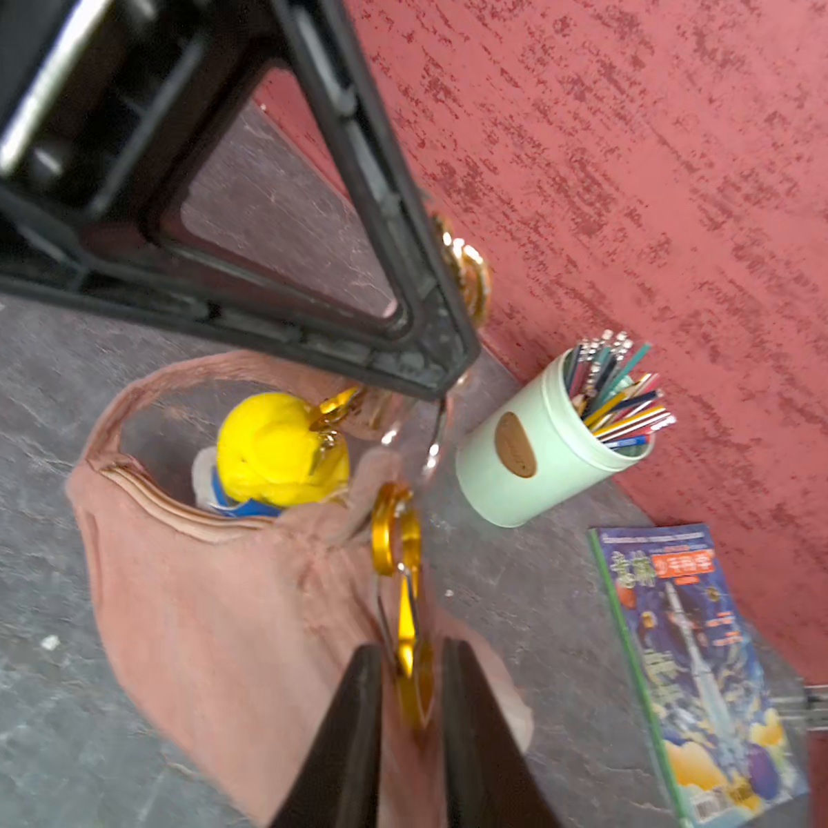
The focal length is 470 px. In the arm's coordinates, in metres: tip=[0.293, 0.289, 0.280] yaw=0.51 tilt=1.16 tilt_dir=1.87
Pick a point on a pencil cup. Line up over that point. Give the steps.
Pencil cup: at (531, 458)
Going straight down, the gripper lands at: (216, 740)
Gap right in the picture ~ 0.202 m
Gap up in the picture ~ 0.192 m
Picture right, in the arm's axes = (cos(yaw), sin(yaw)) = (cos(0.51), sin(0.51)) = (0.873, 0.488)
Picture up, in the arm's axes = (-sin(yaw), cos(yaw)) = (-0.488, 0.873)
Move = gap right * picture right + gap up * picture up = 0.202 * (0.873, 0.488) + 0.192 * (-0.488, 0.873) = (0.083, 0.266) m
Goal = tip + move = (0.293, 0.289) + (0.083, 0.266) = (0.376, 0.555) m
Length of the move = sqrt(0.083**2 + 0.266**2) = 0.279 m
Lined up to begin with (within 0.02 m)? 0.279 >= 0.02, so no
